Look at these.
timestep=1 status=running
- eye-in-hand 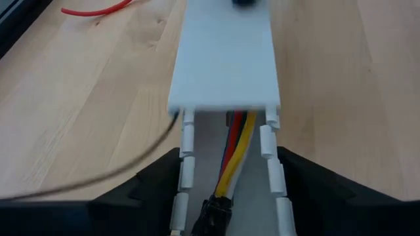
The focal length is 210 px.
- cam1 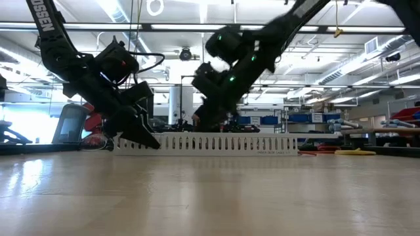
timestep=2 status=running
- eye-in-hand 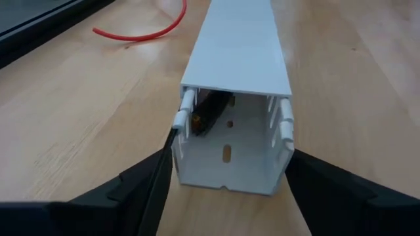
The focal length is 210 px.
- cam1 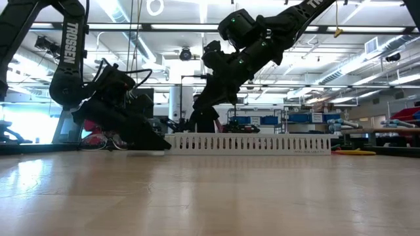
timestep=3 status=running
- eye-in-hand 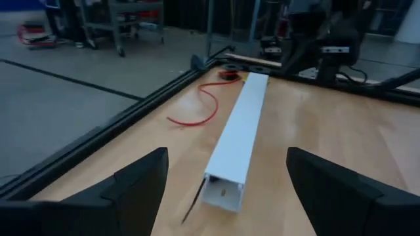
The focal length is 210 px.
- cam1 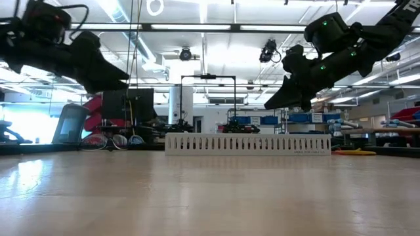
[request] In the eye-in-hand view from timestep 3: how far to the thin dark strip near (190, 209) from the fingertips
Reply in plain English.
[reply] Straight-line range from the fingertips to the thin dark strip near (190, 209): 7.5 in.
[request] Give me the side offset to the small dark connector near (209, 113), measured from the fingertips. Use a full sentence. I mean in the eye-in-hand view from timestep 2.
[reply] To line the gripper up with the small dark connector near (209, 113), it needs to move 0.4 in left.
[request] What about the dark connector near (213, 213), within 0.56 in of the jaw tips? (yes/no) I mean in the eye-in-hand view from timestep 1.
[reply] No
